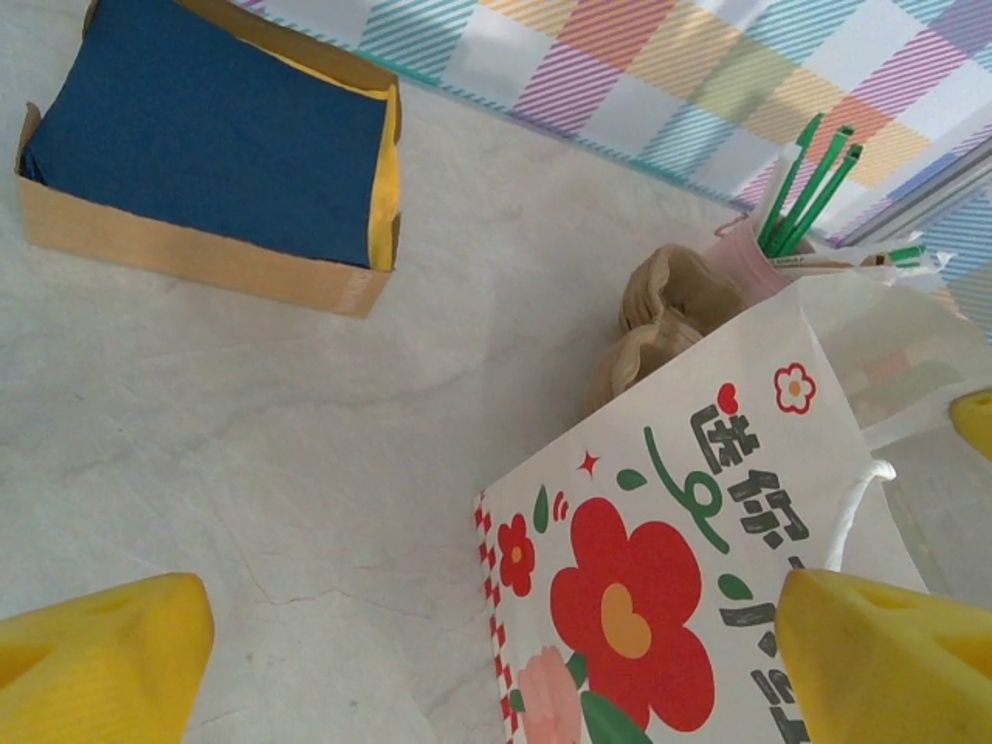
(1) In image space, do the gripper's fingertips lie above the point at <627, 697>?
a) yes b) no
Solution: a
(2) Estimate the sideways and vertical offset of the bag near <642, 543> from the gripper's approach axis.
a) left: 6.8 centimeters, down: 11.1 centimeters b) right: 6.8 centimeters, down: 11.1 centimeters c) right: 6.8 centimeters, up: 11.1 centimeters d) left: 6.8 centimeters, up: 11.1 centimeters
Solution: b
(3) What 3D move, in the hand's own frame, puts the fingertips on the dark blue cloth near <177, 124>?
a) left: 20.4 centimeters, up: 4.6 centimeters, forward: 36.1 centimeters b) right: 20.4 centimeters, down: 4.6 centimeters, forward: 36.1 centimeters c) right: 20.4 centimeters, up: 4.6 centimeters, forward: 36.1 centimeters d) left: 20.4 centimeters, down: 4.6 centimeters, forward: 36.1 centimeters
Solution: a
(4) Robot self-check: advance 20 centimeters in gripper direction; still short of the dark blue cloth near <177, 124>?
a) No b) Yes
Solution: b
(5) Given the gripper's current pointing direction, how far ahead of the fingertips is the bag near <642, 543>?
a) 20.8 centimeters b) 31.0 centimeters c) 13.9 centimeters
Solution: c
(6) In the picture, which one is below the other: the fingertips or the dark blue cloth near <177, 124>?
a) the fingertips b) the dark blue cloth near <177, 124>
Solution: a
